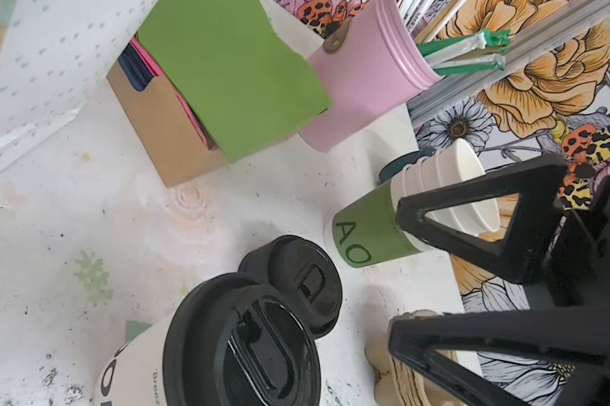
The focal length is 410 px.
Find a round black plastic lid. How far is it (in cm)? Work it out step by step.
Position in the image: (289, 261)
Edge pixels: (265, 245), (339, 311)
Size in pixels = sqrt((339 - 265)^2 + (311 - 245)^2) = 99 px
Actual size ≈ 8.3 cm
Depth = focal length * actual size / size in pixels = 410 * 8.3 / 99 = 34.4 cm
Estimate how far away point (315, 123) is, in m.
0.493
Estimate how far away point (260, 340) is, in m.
0.187
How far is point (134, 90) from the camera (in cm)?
31.6
